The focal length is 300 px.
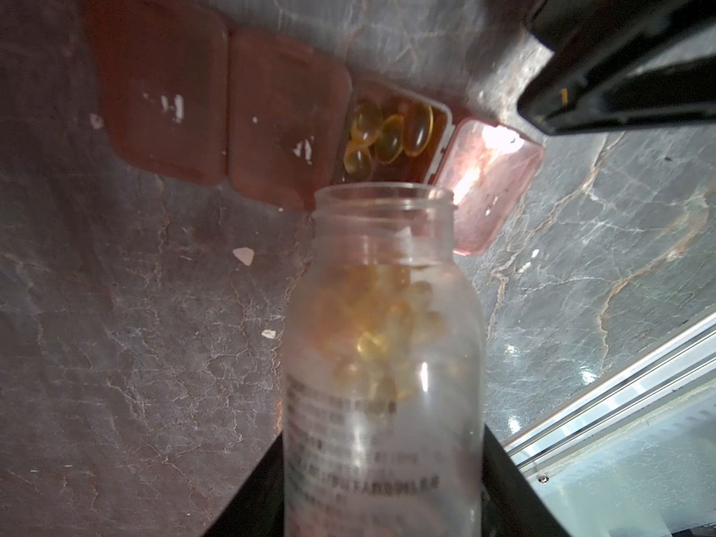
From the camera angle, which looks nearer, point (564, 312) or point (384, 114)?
point (384, 114)

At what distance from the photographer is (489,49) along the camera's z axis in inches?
3.43

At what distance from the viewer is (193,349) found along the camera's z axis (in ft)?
0.567

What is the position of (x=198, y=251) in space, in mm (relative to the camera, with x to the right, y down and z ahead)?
(-66, -7, 133)

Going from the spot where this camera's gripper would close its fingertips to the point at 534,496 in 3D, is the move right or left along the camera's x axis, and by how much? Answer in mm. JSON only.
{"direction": "right", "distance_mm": 31}

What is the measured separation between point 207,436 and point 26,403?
0.105m

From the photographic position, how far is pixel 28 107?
4.00 inches

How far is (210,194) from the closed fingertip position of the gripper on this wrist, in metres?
0.101

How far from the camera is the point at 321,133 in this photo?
0.266 feet

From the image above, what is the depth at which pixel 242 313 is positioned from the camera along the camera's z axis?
0.155 meters

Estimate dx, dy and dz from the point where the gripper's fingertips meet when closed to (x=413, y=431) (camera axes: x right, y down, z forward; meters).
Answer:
(0.004, -0.021, -0.035)

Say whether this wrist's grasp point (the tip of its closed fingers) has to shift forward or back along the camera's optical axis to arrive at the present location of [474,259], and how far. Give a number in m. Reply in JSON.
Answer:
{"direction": "forward", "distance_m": 0.040}

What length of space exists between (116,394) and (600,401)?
0.329 metres

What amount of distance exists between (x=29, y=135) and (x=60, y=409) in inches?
7.11

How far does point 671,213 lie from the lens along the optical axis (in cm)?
11.8

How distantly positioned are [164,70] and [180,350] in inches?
5.49

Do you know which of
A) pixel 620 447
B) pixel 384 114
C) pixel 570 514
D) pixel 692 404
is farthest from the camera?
pixel 570 514

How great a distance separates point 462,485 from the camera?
6.3 cm

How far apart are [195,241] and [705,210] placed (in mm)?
215

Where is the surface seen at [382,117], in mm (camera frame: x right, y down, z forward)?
(7, -39, 84)

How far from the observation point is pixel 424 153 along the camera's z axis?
87mm

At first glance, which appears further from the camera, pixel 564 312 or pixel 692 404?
pixel 692 404

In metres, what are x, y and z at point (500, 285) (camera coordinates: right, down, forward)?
(0.071, 0.008, 0.143)

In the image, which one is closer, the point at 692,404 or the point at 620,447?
the point at 692,404

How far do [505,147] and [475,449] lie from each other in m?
0.074

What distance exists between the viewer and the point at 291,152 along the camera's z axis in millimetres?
84

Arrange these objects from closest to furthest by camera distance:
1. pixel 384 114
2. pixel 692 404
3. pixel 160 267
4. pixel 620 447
pixel 384 114 → pixel 160 267 → pixel 692 404 → pixel 620 447
